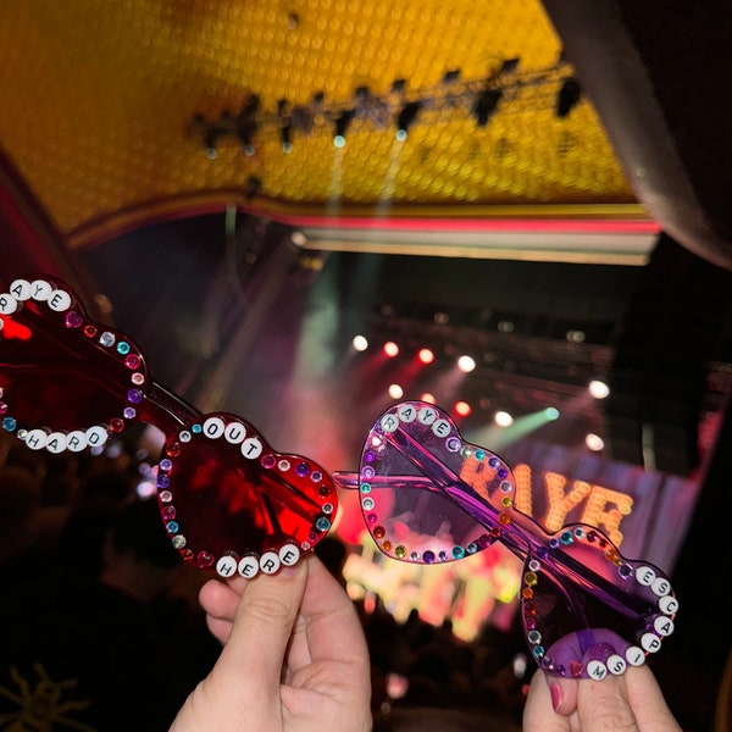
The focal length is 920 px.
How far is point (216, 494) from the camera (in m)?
0.324
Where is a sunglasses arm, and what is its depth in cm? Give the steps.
Pixel: (514, 528)
Endpoints: (384, 436), (638, 614)
Size in the image = √((638 - 384)² + (614 - 436)²) = 310 px
Physical size ≈ 11.3 cm
Depth = focal length × physical size / size in the image = 920 × 11.3 / 310 = 33.5 cm
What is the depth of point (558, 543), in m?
0.333
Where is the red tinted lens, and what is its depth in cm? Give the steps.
Pixel: (240, 498)
Endpoints: (160, 465), (326, 533)
Size in the image = √((326 - 160)² + (533 - 465)²) = 179 px
Physical size ≈ 6.3 cm
Depth = focal length × physical size / size in the image = 920 × 6.3 / 179 = 32.4 cm
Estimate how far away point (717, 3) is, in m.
0.372
